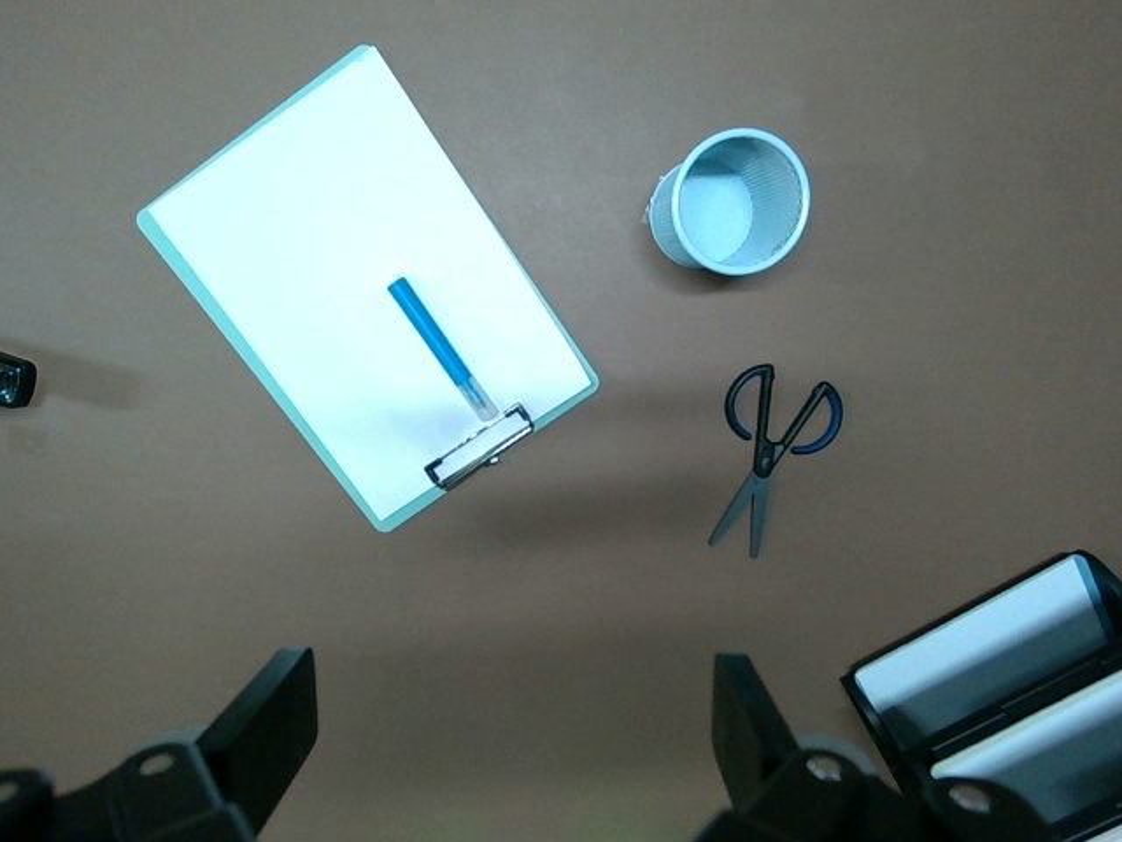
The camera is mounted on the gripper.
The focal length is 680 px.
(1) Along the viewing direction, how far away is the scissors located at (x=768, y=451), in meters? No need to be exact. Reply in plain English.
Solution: The distance from the camera to the scissors located at (x=768, y=451) is 0.56 m.
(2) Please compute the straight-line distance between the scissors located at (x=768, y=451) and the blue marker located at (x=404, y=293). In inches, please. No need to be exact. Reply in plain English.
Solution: Taking depth into account, the scissors located at (x=768, y=451) and the blue marker located at (x=404, y=293) are 13 in apart.
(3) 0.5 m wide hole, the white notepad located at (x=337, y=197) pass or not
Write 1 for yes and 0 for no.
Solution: 1
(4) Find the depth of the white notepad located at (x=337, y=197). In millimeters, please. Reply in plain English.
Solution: The depth of the white notepad located at (x=337, y=197) is 512 mm.
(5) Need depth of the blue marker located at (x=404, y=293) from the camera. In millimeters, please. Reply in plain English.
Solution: Seen from the camera, the blue marker located at (x=404, y=293) lies at a depth of 514 mm.
